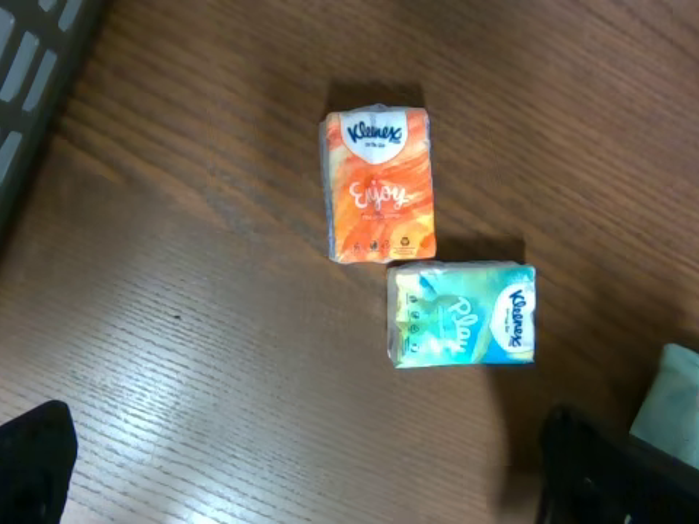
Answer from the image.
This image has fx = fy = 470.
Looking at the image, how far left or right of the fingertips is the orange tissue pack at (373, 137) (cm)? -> Right 3.4 centimetres.
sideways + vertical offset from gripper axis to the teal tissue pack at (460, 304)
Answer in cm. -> Right 8.0 centimetres, then down 5.2 centimetres.
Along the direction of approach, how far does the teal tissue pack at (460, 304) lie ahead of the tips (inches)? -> ~5.3 inches.
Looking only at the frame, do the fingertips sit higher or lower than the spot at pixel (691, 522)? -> Higher.
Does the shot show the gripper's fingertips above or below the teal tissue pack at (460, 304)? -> Below.
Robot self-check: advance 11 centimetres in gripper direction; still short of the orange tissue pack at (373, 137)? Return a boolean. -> True
